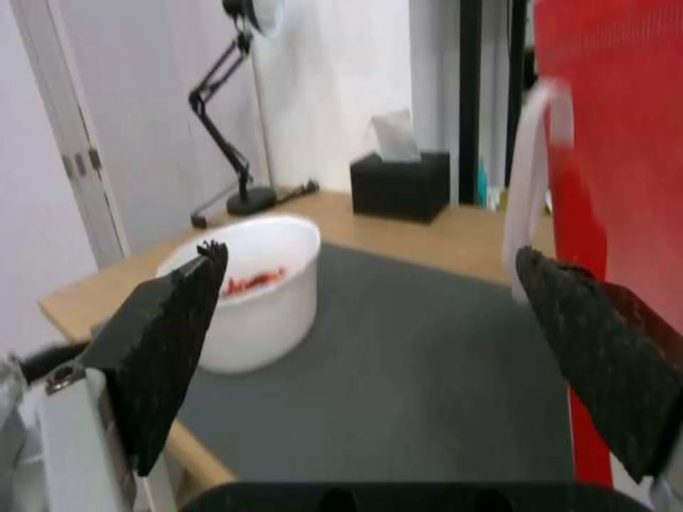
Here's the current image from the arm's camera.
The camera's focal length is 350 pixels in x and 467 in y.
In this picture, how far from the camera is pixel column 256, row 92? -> 42.8 inches
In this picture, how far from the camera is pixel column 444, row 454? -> 12.8 inches
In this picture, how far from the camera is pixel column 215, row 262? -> 4.5 inches
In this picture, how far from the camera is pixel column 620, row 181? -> 6.3 inches
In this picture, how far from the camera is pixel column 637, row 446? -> 3.1 inches
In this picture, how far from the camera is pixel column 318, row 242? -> 19.1 inches
